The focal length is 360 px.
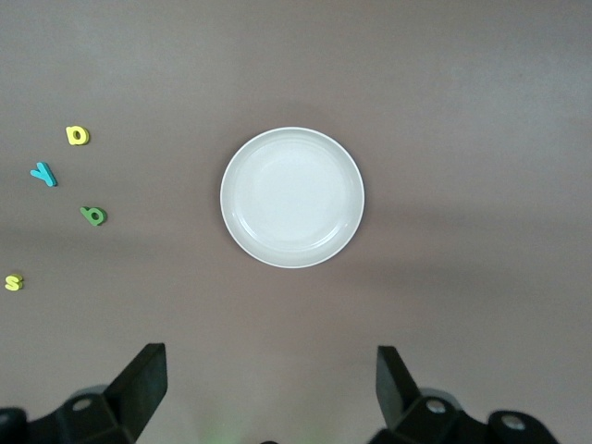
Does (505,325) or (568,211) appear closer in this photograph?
(568,211)

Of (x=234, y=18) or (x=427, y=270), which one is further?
(x=427, y=270)

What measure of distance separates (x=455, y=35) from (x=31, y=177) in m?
0.612

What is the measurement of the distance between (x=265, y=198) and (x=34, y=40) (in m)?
0.358

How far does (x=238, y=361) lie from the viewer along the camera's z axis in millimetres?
592

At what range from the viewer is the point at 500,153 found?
1.642ft

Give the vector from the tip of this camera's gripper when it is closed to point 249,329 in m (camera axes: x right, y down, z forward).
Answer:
(-0.068, 0.112, 0.413)

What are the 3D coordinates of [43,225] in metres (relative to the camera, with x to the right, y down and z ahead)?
(-0.379, 0.003, 0.526)

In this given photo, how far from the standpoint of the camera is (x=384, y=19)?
454 mm

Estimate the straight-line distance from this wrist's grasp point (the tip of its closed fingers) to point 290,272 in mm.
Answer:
385

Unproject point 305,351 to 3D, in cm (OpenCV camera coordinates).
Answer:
(1.2, 21.0, 58.7)

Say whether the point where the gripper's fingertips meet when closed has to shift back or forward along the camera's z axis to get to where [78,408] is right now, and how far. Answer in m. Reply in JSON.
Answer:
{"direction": "back", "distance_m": 0.061}

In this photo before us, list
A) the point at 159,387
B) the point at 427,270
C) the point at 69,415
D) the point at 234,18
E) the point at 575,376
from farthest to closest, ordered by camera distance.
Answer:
the point at 575,376, the point at 427,270, the point at 234,18, the point at 159,387, the point at 69,415

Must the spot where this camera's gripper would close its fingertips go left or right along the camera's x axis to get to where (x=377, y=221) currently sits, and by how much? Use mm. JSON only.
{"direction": "right", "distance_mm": 128}

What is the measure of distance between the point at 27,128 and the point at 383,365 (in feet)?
1.862

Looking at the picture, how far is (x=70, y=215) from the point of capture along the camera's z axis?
52.2 cm

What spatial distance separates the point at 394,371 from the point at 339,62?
0.433 meters

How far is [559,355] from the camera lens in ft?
1.937

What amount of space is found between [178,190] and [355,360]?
0.392 m

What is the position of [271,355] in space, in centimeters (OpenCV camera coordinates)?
(-4.4, 21.8, 59.0)

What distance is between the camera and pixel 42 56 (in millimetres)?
463

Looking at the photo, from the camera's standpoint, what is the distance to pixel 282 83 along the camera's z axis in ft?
1.557

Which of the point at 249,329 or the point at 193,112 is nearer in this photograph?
the point at 193,112

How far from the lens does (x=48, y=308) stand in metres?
0.563

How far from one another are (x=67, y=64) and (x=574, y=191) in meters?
0.727

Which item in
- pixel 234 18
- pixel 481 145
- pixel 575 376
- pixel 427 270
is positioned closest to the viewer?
pixel 234 18

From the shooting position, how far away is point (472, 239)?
0.535 metres
